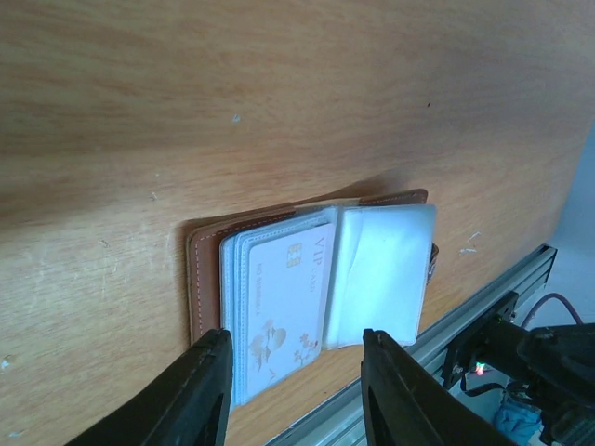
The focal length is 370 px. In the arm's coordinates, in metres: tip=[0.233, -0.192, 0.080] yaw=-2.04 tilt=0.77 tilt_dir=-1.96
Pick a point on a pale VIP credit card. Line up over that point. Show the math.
Pale VIP credit card: at (288, 267)
Where the gripper would land: (172, 254)
Gap right in the image: about 0.052 m
Gap up in the image: about -0.021 m
Image right, in the arm's axes = (cos(yaw), sin(yaw)) = (cos(-2.04), sin(-2.04)) = (-0.452, -0.892)
Image up, in the arm's axes = (-sin(yaw), cos(yaw)) = (0.892, -0.452)
Move = gap right * image right + gap up * image up = 0.052 * (-0.452, -0.892) + (-0.021) * (0.892, -0.452) = (-0.042, -0.037) m
New position = tip + move = (0.233, -0.192) + (-0.042, -0.037) = (0.191, -0.229) m
Distance to move = sqrt((-0.042)^2 + (-0.037)^2) = 0.056 m
Lined up to begin with (within 0.02 m)? 0.056 >= 0.02, so no
